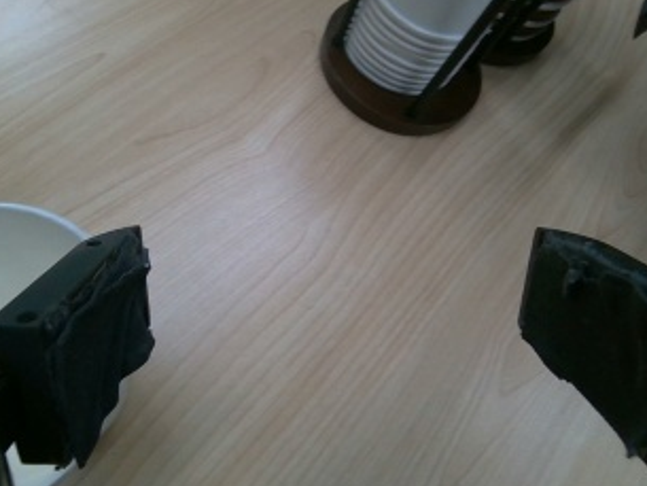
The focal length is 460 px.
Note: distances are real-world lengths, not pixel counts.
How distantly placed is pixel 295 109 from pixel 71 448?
235 mm

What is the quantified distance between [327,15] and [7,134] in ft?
0.686

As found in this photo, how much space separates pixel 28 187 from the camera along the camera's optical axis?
21.1cm

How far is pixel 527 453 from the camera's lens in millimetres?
231

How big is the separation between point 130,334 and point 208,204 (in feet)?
0.518

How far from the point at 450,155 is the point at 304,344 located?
6.00 inches

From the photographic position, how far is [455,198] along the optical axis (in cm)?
28.0

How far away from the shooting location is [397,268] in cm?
25.0

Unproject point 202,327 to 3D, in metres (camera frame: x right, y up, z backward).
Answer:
(-0.056, -0.039, -0.210)

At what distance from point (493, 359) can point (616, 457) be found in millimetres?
78

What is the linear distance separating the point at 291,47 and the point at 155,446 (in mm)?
238

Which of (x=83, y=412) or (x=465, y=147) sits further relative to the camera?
(x=465, y=147)

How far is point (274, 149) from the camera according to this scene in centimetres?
25.8

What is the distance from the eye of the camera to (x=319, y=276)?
236mm

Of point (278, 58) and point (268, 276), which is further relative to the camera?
point (278, 58)

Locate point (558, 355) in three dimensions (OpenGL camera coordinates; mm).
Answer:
(43, -21, -88)

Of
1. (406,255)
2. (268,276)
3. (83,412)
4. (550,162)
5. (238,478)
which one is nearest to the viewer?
(83,412)

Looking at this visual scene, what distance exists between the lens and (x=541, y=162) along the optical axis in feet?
1.019

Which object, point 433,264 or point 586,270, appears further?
point 433,264

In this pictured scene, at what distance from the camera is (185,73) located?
0.261 meters

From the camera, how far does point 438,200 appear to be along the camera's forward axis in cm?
27.6

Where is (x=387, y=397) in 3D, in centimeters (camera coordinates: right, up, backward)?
(3.0, -7.4, -22.2)

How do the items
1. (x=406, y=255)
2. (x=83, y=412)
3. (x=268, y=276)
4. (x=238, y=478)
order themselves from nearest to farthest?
(x=83, y=412) < (x=238, y=478) < (x=268, y=276) < (x=406, y=255)
